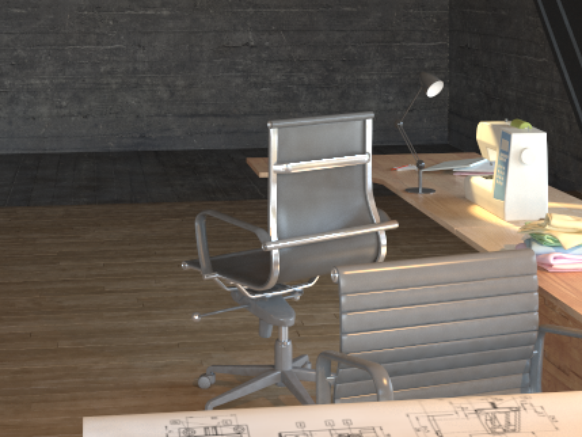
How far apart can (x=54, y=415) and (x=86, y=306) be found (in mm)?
1356

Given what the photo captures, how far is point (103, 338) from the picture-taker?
16.5ft

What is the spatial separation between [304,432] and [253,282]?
198cm

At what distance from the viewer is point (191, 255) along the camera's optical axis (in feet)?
21.2

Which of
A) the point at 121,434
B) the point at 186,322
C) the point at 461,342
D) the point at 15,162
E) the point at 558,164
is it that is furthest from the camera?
the point at 15,162

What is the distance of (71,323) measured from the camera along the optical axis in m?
5.23

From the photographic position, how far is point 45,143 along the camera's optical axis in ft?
35.1

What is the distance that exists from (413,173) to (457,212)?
76 centimetres

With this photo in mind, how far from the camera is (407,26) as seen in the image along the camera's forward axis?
11040mm

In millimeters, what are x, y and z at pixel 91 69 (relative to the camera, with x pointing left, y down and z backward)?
(1785, -1314, -10630)

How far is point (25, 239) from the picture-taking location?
22.5ft

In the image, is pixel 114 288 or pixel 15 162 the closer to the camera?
pixel 114 288

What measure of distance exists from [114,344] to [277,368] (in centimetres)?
97

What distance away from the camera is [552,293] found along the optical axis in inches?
112

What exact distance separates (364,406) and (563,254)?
1127 mm

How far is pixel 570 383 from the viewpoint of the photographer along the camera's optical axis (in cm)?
341

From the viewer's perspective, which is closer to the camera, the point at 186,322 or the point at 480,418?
the point at 480,418

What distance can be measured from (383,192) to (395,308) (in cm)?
623

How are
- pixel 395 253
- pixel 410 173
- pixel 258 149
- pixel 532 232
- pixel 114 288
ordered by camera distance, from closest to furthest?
pixel 532 232, pixel 410 173, pixel 114 288, pixel 395 253, pixel 258 149

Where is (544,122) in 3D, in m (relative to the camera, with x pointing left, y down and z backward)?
(-1.87, -0.70, -8.90)

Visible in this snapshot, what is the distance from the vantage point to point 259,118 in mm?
10975

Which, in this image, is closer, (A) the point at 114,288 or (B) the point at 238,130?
(A) the point at 114,288

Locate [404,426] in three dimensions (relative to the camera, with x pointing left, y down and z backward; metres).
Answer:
(-0.18, 0.33, -2.01)
